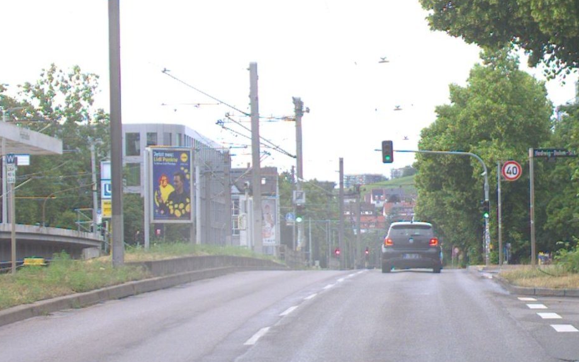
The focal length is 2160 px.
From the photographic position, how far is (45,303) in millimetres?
29587

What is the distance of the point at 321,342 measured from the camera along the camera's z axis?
75.2 feet

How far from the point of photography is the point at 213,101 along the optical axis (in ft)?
258

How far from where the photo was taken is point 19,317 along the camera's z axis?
26321mm

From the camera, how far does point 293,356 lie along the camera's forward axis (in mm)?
20519

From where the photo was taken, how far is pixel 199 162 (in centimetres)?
5398
